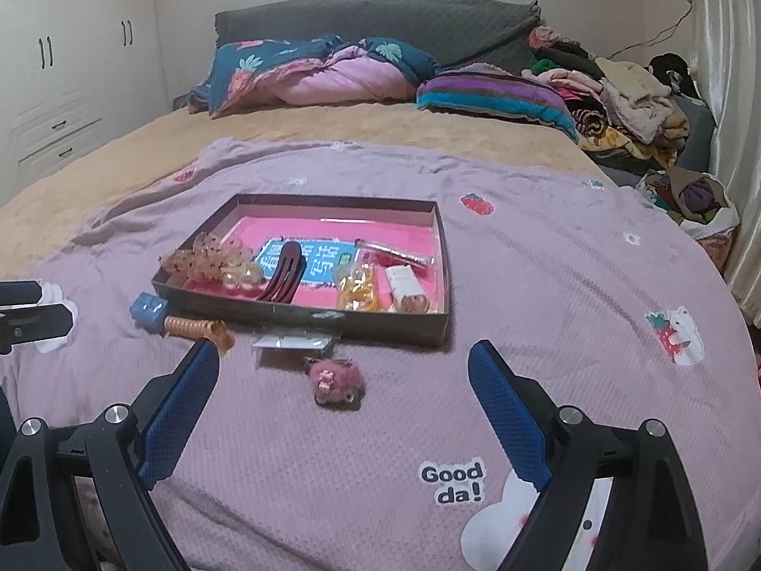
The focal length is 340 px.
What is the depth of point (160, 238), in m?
0.468
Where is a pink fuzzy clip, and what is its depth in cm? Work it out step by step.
Position in the image: (335, 380)
Edge pixels: (309, 382), (364, 384)
Size in the image = sqrt((364 - 309)**2 + (384 - 382)**2) = 55 px
True size ~ 4.2 cm
Distance from the camera = focal length * true size / size in the image = 340 * 4.2 / 55 = 26.0 cm
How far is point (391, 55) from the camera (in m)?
1.225
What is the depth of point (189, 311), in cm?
33.2
